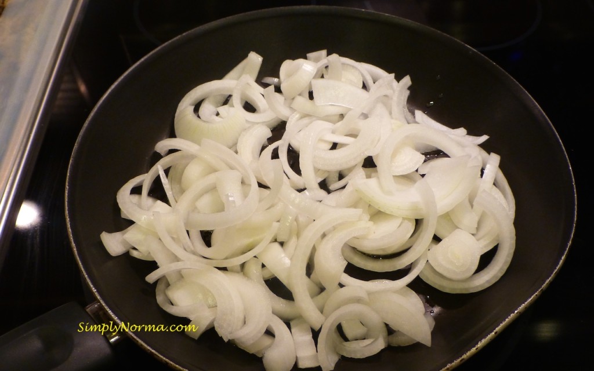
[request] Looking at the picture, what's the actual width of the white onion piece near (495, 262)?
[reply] The span of the white onion piece near (495, 262) from edge to edge is 4.0 cm.
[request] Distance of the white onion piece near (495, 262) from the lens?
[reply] Measured from the camera, the white onion piece near (495, 262) is 29.8 cm away.
